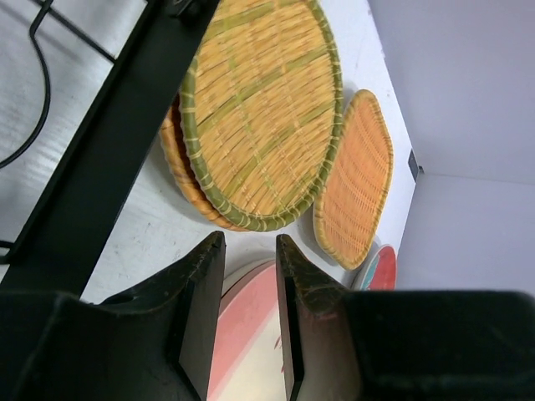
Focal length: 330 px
1. Direction check: does moving the yellow woven plate seen at (349, 202) to the round woven plate seen at (261, 89) mean going left or right in the image?
left
2. Moving the gripper 7 centimetres ahead, are its fingertips left short of the round woven plate seen at (261, 89)? (Y/N)
Y
3. The round woven plate seen at (261, 89) is the goal; which way does the yellow woven plate seen at (349, 202) move relative to the camera: farther or closer?
closer
4. Does the round woven plate seen at (261, 89) need to move down or up in the image so that it reaches the yellow woven plate seen at (349, 202)?
down
